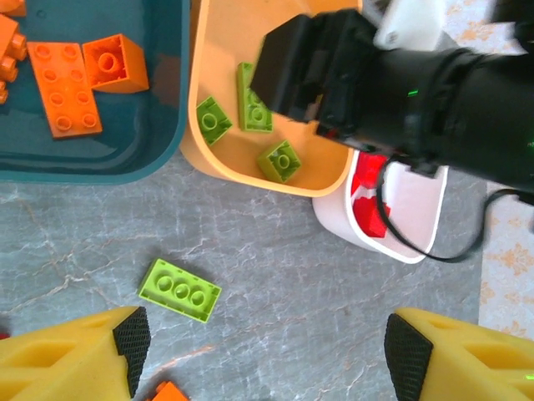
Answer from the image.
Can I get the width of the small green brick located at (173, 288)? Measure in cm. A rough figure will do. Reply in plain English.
To grasp the small green brick located at (173, 288), the gripper must open about 3 cm.
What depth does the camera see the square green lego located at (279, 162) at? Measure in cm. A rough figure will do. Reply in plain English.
The square green lego located at (279, 162) is at a depth of 31 cm.
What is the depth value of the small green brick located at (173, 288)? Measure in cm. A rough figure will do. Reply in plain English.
The distance between the lens and the small green brick located at (173, 288) is 27 cm.
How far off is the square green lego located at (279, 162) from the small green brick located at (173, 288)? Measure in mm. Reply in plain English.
Measured in 3D, the distance from the small green brick located at (173, 288) to the square green lego located at (279, 162) is 147 mm.
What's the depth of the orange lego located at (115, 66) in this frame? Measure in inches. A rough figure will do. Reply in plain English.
From where the picture was taken, the orange lego located at (115, 66) is about 9 in away.
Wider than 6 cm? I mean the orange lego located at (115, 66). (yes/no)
No
